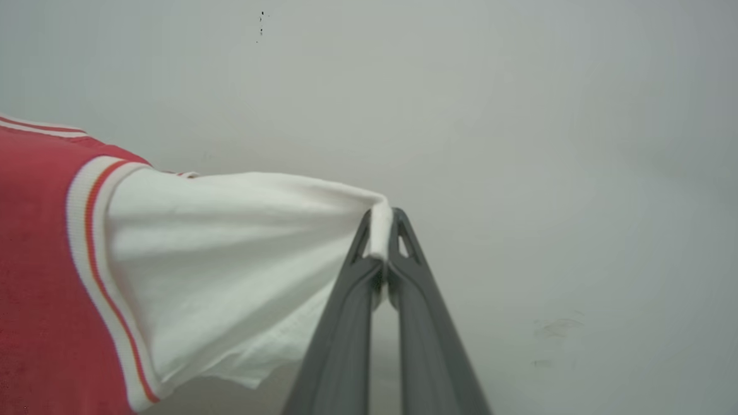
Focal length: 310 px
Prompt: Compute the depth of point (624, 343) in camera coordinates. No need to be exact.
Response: It's roughly 52 centimetres from the lens.

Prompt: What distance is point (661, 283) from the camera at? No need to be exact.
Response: That's 48 centimetres.

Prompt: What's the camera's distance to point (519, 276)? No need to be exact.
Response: Maybe 49 centimetres.

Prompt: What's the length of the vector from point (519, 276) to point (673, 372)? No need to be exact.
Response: Approximately 40 centimetres.

